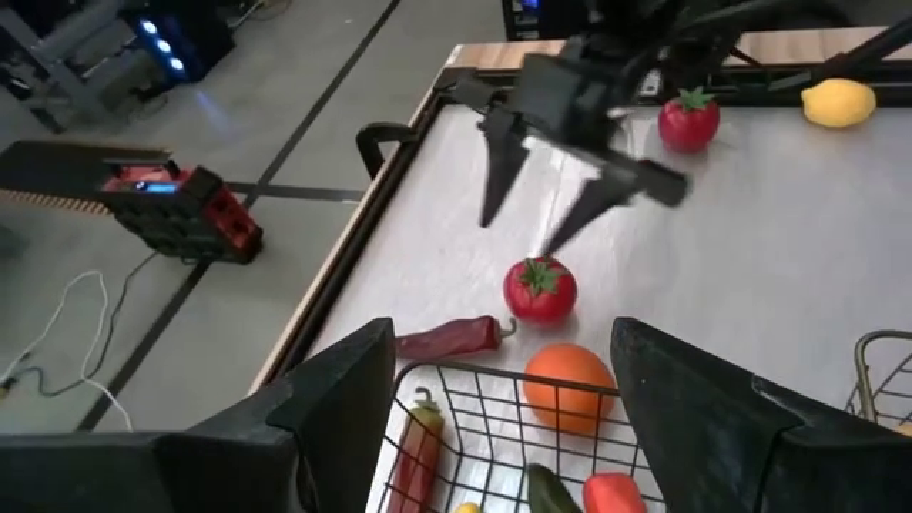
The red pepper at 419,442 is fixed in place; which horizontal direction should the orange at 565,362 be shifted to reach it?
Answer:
left
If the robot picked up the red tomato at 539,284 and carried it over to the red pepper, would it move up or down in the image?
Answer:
down
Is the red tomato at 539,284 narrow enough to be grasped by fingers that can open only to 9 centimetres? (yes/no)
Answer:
Yes.
